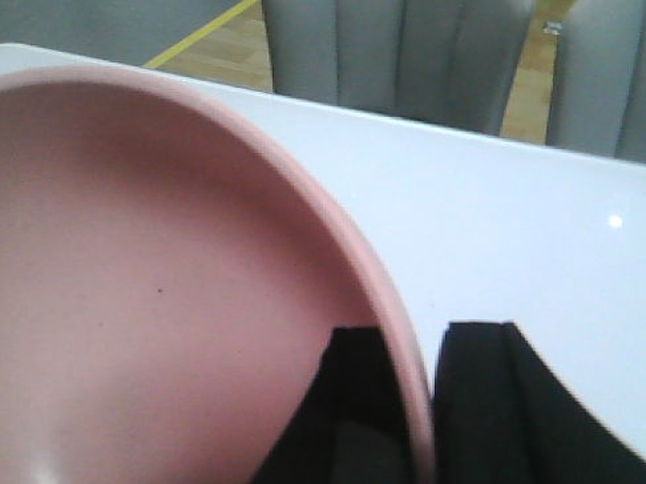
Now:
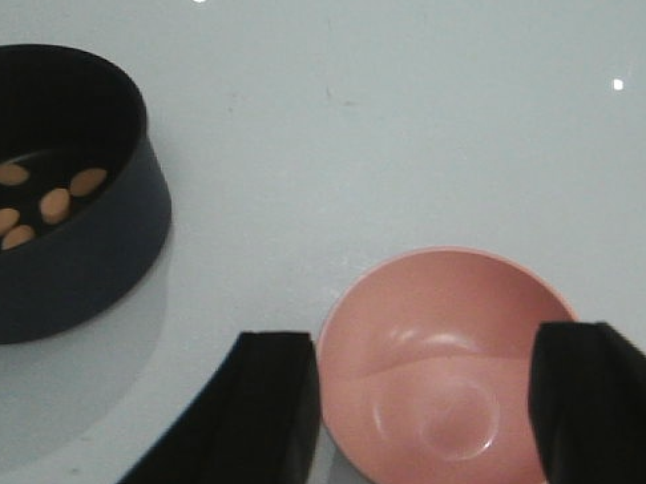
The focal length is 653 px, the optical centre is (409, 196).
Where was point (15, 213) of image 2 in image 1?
out of view
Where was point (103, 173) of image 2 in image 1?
out of view
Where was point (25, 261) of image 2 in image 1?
out of view
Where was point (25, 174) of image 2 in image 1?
out of view
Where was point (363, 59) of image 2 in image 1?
hidden
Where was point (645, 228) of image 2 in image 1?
out of view
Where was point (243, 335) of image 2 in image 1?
on the gripper
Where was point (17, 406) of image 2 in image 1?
out of view
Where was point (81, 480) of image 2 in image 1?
out of view
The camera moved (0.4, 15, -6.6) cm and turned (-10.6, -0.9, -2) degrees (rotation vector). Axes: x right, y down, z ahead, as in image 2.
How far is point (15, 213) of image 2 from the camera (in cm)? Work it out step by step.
In image 1: out of view, so can't triangulate
Depth ≈ 42.6 cm
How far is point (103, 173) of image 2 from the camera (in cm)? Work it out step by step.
In image 1: out of view, so can't triangulate
Depth ≈ 45.1 cm
